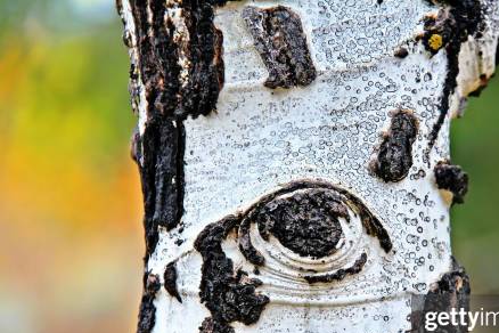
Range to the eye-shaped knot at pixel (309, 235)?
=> 777 mm
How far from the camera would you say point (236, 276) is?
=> 785 mm
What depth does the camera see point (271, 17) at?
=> 805 mm
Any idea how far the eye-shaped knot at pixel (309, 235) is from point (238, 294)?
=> 50 mm
